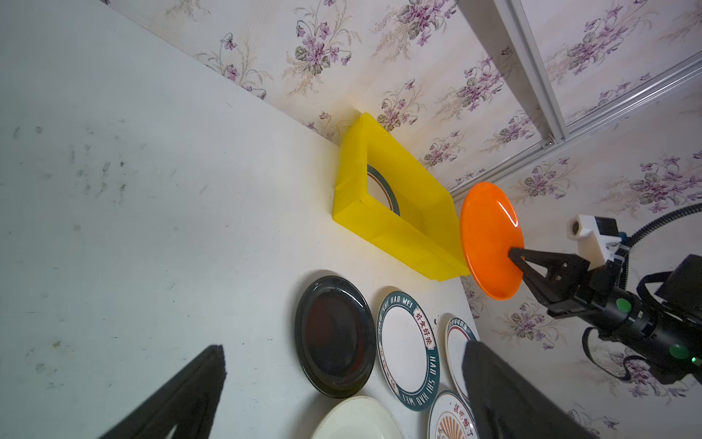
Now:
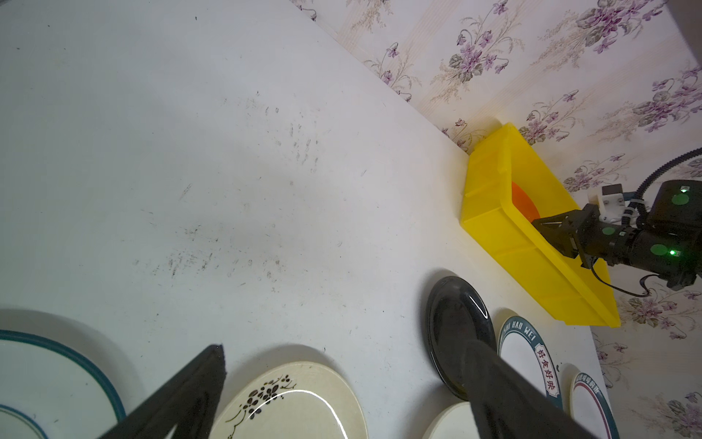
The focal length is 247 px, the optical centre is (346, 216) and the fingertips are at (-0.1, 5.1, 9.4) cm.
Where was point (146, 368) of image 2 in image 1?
out of view
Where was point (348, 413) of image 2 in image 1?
out of view
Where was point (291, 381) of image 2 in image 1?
out of view
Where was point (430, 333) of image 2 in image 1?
[300, 346]
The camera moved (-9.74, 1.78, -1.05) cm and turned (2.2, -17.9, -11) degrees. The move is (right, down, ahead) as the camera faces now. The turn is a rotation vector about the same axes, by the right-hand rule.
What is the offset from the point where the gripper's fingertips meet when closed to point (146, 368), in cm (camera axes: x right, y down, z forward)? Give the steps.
Same point in image 1: out of view, so can't triangulate
Depth ≈ 18.4 cm
Right of the camera ≈ -15.0 cm
Down from the camera ≈ 10.7 cm
From the fingertips = (right, down, depth) - fingertips = (-15.0, 10.7, 18.4) - (-0.1, 5.1, 9.4) = (-14.9, 5.6, 9.0) cm
Between the fingers? no
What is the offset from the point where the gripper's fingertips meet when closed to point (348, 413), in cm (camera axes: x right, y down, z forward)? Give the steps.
Same point in image 1: out of view, so can't triangulate
Depth ≈ 24.2 cm
Right of the camera ≈ 0.3 cm
Down from the camera ≈ 18.1 cm
From the fingertips = (right, down, depth) - fingertips = (0.3, 18.1, 24.2) - (-0.1, 5.1, 9.4) = (0.4, 13.0, 14.8) cm
Between the fingers? no
